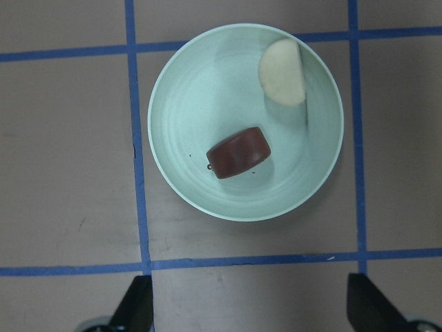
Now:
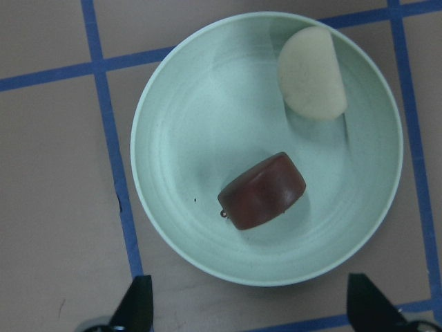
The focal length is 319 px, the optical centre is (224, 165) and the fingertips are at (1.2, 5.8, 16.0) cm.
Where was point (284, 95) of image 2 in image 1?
[262, 85]
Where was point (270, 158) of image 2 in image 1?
[246, 129]
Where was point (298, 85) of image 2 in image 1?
[271, 79]
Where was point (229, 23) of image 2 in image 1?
[229, 29]
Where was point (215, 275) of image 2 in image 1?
[198, 209]
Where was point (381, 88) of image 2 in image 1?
[332, 89]
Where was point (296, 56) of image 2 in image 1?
[272, 58]
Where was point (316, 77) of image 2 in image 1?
[284, 74]
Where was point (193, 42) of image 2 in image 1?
[201, 39]
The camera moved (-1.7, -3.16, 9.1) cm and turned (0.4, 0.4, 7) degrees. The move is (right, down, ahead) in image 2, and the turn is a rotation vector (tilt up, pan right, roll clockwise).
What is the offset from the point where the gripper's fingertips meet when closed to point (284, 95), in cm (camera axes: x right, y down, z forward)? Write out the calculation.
Same point in image 1: (262, 85)
Lens distortion: small
With the camera's turn undone = (262, 85) rotated by (-0.4, -0.4, -7) degrees = (250, 84)
Disparity in x = 250 − 284 = -34 px
Pixels from centre = 250 − 224 = 26 px
Depth = (focal length × move right − pixels from centre × move ahead) / disparity = (319 × (-1.7) − 26 × 9.1) / (-34) = (-542.3 − 236.6) / (-34) = -778.9 / (-34) = 22.9 cm
Right of the camera = (x − centre x) × depth / focal length = (284 − 224) × 22.9 / 319 = 4.3 cm
Down from the camera = (y − centre y) × depth / focal length = (95 − 165) × 22.9 / 319 = -5.0 cm
From the fingertips = (right, down, depth) − fingertips = (4.3, -5.0, 22.9) − (1.2, 5.8, 16.0) = (3.1, -10.8, 6.9) cm
Is that point where the fingertips would close? no
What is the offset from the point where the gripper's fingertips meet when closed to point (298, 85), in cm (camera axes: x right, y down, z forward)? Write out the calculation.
Same point in image 1: (271, 79)
Lens distortion: small
With the camera's turn undone = (271, 79) rotated by (-0.4, -0.4, -7) degrees = (258, 77)
Disparity in x = 258 − 298 = -40 px
Pixels from centre = 258 − 224 = 34 px
Depth = (focal length × move right − pixels from centre × move ahead) / disparity = (319 × (-1.7) − 34 × 9.1) / (-40) = (-542.3 − 309.4) / (-40) = -851.7 / (-40) = 21.3 cm
Right of the camera = (x − centre x) × depth / focal length = (298 − 224) × 21.3 / 319 = 4.9 cm
Down from the camera = (y − centre y) × depth / focal length = (85 − 165) × 21.3 / 319 = -5.3 cm
From the fingertips = (right, down, depth) − fingertips = (4.9, -5.3, 21.3) − (1.2, 5.8, 16.0) = (3.7, -11.1, 5.3) cm
Is that point where the fingertips would close? no
